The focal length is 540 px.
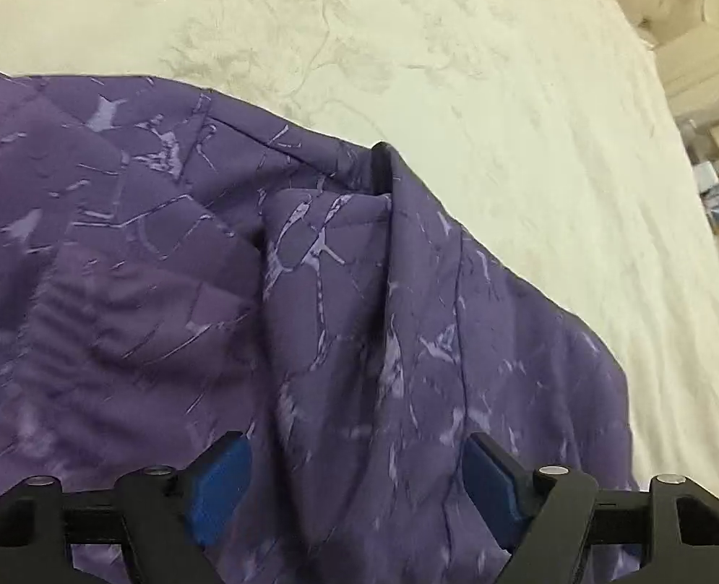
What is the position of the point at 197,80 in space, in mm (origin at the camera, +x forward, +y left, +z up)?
(233, 77, 101)

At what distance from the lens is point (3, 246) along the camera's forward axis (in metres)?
0.142

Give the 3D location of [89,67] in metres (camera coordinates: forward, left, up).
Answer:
(0.191, 0.113, 0.095)

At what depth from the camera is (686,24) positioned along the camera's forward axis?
112.9 centimetres

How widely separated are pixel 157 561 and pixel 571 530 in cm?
6.6

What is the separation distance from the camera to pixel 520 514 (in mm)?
98

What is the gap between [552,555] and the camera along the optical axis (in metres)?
0.070

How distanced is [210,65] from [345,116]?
91mm

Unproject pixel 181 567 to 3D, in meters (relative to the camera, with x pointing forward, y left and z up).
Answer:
(0.068, 0.026, -0.040)

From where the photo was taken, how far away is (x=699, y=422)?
1.761 ft

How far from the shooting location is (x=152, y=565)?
6.8cm

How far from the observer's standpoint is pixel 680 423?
513 millimetres

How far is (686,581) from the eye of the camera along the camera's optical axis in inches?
2.22

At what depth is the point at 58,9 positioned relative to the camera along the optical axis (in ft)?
0.606
